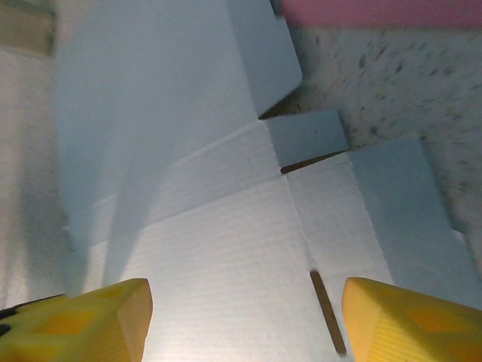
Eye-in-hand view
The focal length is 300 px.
I need to center on the pink sheet seen at (312, 13). Shift left or right?
(a) left (b) right
b
How far in front of the end effector tip, along its axis, is the pink sheet seen at (312, 13)?
(a) 0.044 metres (b) 0.095 metres (c) 0.010 metres (d) 0.021 metres
b
Find how much the pink sheet seen at (312, 13) is above or below the end effector axis, per the wrist camera.
(a) up by 0.084 metres (b) down by 0.084 metres
a
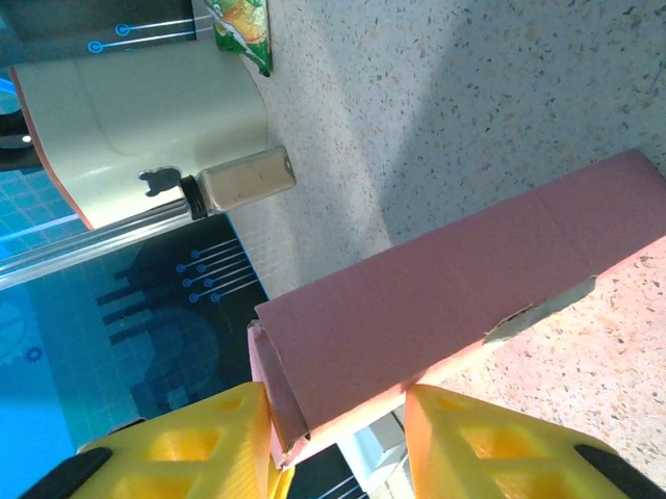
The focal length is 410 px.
Find how much the paper box seen at (340, 343) is above or below the end effector axis, per the wrist camera.
up by 0.018 metres
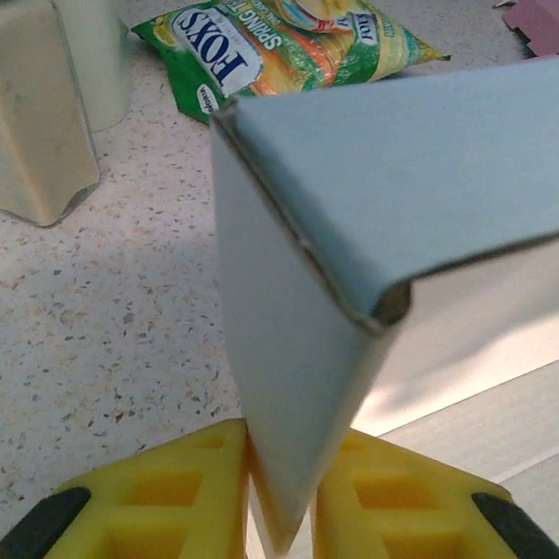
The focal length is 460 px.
Find how much the paper box seen at (433, 238) is above or below the end effector axis, per the wrist camera.
(a) up by 0.056 metres (b) down by 0.056 metres
a
